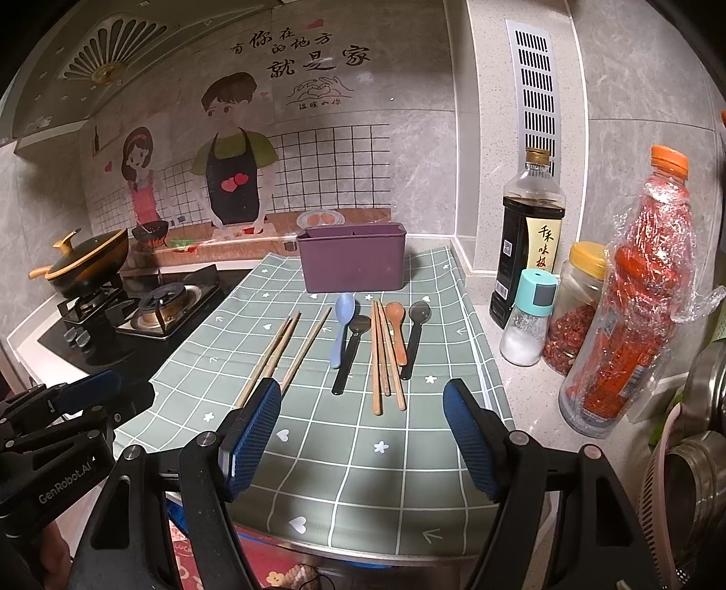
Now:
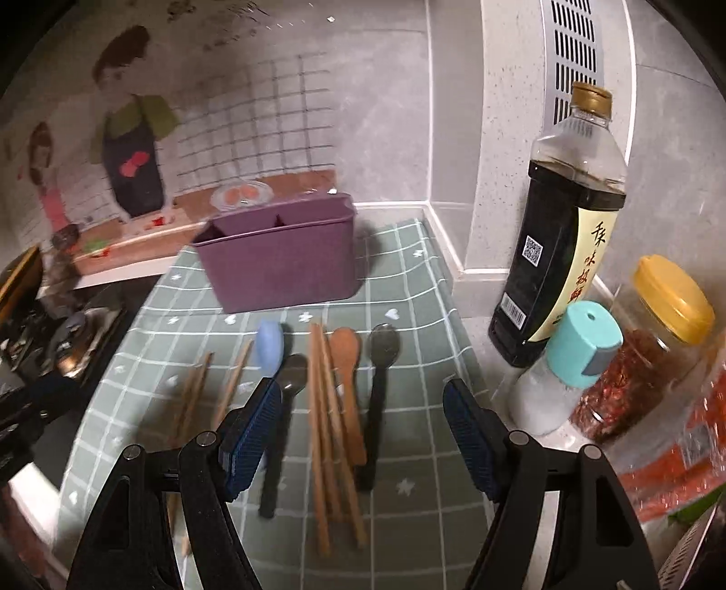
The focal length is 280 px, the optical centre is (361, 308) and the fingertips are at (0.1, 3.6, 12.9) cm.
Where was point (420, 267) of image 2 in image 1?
[446, 274]
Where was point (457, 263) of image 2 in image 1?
[469, 267]
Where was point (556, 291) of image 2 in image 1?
[521, 268]
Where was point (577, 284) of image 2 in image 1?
[538, 267]
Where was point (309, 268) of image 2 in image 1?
[373, 267]
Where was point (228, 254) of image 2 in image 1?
[318, 252]
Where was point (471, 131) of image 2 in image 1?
[475, 183]
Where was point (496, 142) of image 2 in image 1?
[488, 188]
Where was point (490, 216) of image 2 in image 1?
[487, 235]
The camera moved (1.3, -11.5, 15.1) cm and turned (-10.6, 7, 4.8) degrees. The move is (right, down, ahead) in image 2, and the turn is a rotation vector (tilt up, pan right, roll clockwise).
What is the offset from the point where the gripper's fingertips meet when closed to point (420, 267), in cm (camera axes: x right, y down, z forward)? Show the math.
In image 1: (446, 274)
Lens distortion: small
Without the rotation = (446, 274) rotated by (10.6, -7, -4.8) degrees = (407, 216)
Parallax in y = 216 - 267 = -51 px
Pixels from centre = 216 - 308 = -92 px
Depth = (focal length * move down - pixels from centre * move ahead) / parallax = (280 * (-11.5) - (-92) * 15.1) / (-51) = (-3220 - (-1389.2)) / (-51) = -1830.8 / (-51) = 35.9 cm
Right of the camera ≈ 7.7 cm
Down from the camera ≈ -5.4 cm
Offset = (right, down, depth) - fingertips = (7.7, -5.4, 35.9) - (0.1, 3.6, 12.9) = (7.6, -9.0, 23.0) cm
Between the fingers? no
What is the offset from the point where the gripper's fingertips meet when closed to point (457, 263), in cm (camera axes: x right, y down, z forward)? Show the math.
In image 1: (469, 267)
Lens distortion: small
Without the rotation = (469, 267) rotated by (10.6, -7, -4.8) degrees = (429, 207)
Parallax in y = 207 - 263 = -56 px
Pixels from centre = 207 - 308 = -101 px
Depth = (focal length * move down - pixels from centre * move ahead) / parallax = (280 * (-11.5) - (-101) * 15.1) / (-56) = (-3220 - (-1525.1)) / (-56) = -1694.9 / (-56) = 30.3 cm
Right of the camera ≈ 10.8 cm
Down from the camera ≈ -5.1 cm
Offset = (right, down, depth) - fingertips = (10.8, -5.1, 30.3) - (0.1, 3.6, 12.9) = (10.7, -8.7, 17.4) cm
Between the fingers? no
